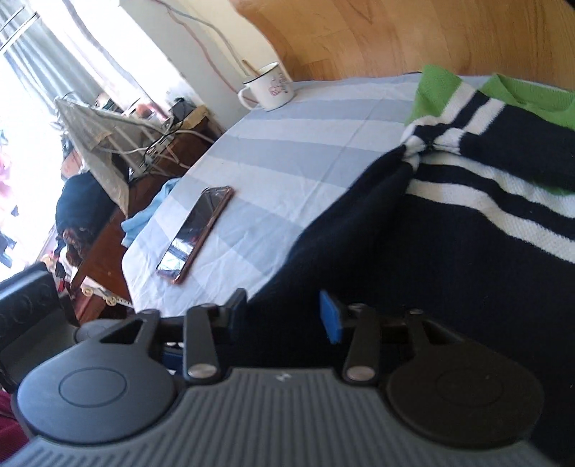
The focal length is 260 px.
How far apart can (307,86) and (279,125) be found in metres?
0.16

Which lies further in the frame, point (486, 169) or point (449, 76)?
point (449, 76)

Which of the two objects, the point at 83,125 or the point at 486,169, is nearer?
the point at 486,169

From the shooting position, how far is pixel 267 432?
0.126 ft

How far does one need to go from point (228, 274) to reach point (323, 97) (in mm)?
364

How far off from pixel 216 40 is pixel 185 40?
0.294ft

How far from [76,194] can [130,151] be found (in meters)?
0.23

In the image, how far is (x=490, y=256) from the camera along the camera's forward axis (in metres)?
0.14

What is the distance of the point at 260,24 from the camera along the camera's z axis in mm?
474

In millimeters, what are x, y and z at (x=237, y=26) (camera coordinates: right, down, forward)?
(-103, -510, 515)

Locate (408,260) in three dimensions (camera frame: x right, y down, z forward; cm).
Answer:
(9.4, 2.1, 17.7)

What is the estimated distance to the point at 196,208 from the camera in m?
0.42

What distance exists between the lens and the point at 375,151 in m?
0.28

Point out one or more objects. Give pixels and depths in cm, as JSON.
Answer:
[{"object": "phone", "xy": [196, 234], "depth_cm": 37.2}, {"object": "white enamel mug", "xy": [268, 90], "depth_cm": 50.0}]

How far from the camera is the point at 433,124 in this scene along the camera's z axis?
0.24 meters

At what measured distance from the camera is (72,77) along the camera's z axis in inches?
48.45

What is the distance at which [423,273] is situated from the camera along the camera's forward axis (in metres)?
0.16

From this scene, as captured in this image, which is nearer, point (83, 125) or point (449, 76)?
point (449, 76)
